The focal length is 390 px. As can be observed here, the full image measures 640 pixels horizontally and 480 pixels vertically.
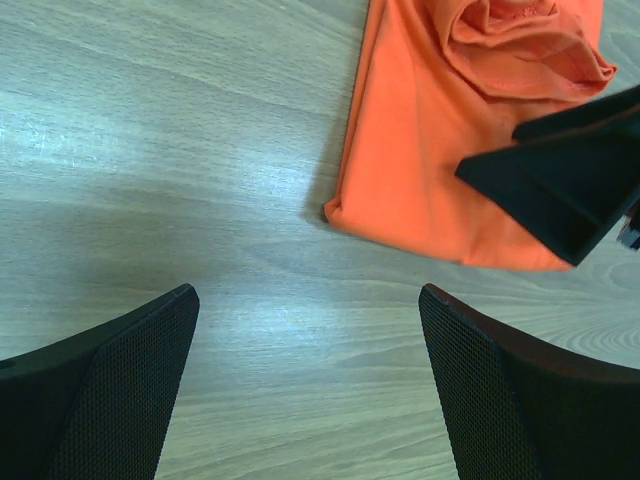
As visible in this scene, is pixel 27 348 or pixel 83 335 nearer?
pixel 83 335

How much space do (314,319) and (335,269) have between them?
32 mm

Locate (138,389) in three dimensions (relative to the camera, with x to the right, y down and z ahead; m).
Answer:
(-0.049, 0.038, 0.103)

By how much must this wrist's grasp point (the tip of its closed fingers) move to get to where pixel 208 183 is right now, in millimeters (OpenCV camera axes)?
(-51, -49, 47)

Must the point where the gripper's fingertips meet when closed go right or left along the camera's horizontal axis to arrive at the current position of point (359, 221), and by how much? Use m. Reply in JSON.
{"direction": "right", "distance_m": 0.027}

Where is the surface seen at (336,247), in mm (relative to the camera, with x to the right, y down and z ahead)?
(8, 2, 235)

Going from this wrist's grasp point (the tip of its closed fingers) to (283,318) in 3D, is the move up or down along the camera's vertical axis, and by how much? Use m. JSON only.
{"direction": "down", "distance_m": 0.023}

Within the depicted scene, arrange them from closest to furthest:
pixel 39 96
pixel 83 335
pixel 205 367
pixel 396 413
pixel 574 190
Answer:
pixel 83 335
pixel 39 96
pixel 574 190
pixel 205 367
pixel 396 413

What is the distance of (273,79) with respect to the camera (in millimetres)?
205

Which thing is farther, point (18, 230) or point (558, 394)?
point (18, 230)

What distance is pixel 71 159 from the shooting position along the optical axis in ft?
0.549

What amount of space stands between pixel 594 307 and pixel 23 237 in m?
0.458

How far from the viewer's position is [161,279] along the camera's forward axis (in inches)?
7.52

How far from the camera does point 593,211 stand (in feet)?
0.584

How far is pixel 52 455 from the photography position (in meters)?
0.072

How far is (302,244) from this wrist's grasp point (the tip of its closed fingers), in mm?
78

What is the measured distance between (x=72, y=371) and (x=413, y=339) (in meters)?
0.231

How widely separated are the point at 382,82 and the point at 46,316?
0.211m

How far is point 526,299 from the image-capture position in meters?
0.330

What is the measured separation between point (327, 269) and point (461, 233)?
0.096 metres

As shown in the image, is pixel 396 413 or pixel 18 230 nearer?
pixel 18 230

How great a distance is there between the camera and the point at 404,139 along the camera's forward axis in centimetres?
23.7

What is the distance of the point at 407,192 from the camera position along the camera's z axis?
0.237 m

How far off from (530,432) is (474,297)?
24.1cm

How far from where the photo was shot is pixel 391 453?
0.278m

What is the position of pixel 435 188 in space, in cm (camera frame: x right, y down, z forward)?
(7.2, -3.6, 24.8)

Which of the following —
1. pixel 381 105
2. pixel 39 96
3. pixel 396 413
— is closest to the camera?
pixel 39 96
